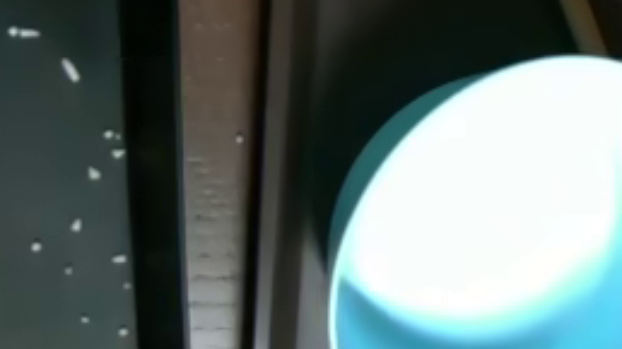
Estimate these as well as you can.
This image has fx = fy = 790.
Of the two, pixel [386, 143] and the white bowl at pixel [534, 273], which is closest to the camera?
pixel [386, 143]

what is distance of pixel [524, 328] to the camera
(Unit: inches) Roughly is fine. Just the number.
10

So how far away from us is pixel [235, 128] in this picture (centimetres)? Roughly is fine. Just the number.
22

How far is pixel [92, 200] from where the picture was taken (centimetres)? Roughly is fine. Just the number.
21

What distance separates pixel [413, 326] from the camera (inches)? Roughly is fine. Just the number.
9

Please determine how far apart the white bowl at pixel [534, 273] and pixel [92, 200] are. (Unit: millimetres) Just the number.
133

